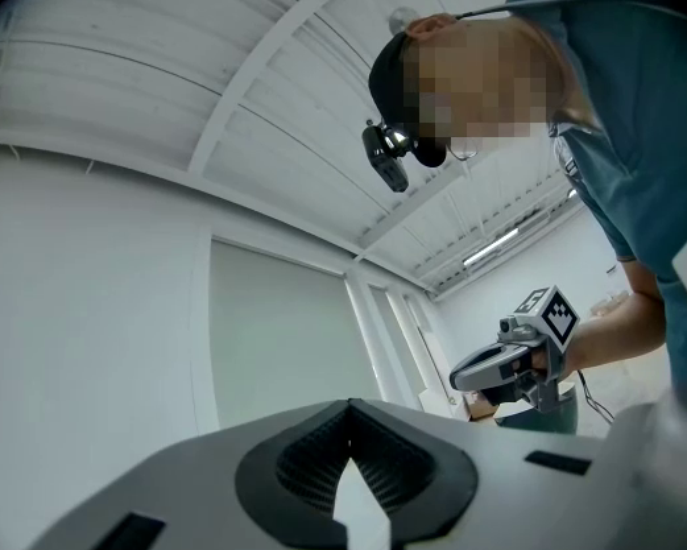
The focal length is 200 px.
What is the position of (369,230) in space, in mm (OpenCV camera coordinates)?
(320, -550, 2403)

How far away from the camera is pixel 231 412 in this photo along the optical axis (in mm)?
774

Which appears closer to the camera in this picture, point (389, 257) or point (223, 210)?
point (223, 210)

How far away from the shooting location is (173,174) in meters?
0.961

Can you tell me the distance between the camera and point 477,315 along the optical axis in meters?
3.906

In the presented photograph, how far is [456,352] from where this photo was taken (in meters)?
3.799

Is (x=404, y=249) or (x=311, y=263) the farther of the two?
(x=404, y=249)

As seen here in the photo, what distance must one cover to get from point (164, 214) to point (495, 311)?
5.323m

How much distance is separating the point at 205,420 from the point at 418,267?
3762 mm

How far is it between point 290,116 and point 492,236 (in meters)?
3.902

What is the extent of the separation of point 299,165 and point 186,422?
172.8 cm

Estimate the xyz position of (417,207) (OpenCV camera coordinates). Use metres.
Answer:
(0.795, -0.739, 2.059)

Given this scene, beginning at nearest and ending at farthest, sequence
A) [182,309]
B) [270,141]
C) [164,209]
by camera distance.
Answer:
[182,309] < [164,209] < [270,141]

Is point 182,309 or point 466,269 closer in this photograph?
point 182,309

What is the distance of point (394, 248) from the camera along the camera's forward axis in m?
2.898

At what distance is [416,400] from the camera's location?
2.023 meters

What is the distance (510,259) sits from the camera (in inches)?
148.48

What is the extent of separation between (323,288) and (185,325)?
4.497ft

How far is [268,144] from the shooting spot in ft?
4.065

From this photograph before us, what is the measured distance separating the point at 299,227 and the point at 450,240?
2.661 m

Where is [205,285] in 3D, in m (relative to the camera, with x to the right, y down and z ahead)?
(-0.743, 0.043, 0.939)

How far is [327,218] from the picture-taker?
6.689 feet

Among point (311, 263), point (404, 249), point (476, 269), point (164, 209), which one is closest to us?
point (164, 209)
